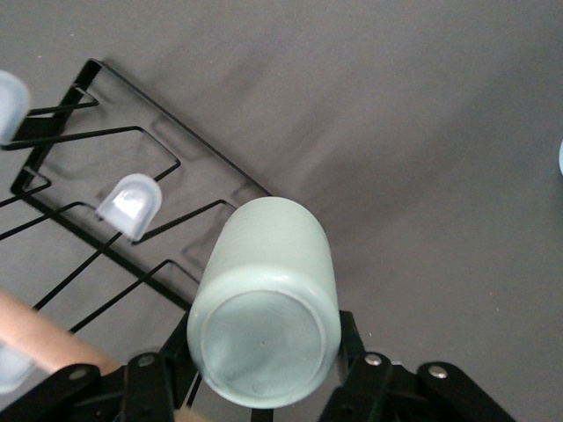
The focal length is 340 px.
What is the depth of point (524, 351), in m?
0.343
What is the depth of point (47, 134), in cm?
26.9
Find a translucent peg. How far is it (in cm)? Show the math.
Location: (130, 206)
Endpoints: (115, 227), (152, 178)
Size in pixels = √((152 − 115)² + (227 − 178)²) = 61 px
Real size ≈ 2.5 cm
Distance from the camera = focal length × real size ÷ size in pixels = 340 × 2.5 ÷ 61 = 13.9 cm
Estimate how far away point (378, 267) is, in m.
0.313
